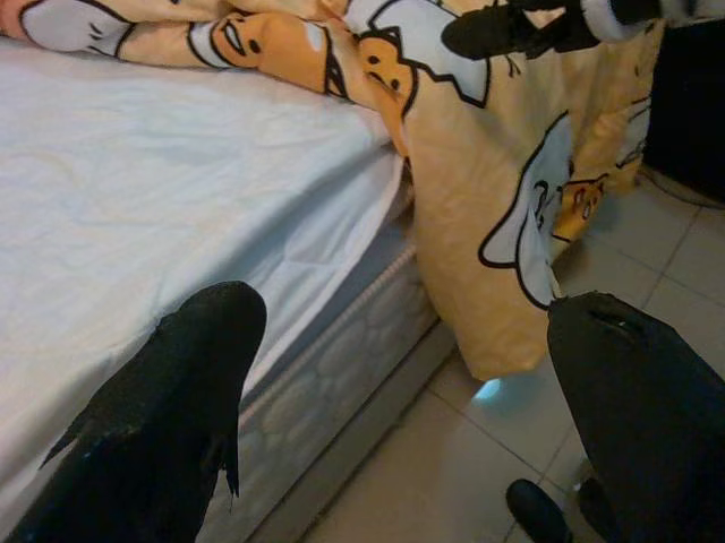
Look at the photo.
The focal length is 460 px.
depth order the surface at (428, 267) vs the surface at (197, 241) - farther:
the surface at (428, 267)
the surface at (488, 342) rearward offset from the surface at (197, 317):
0.385 meters
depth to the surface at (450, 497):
0.802 meters
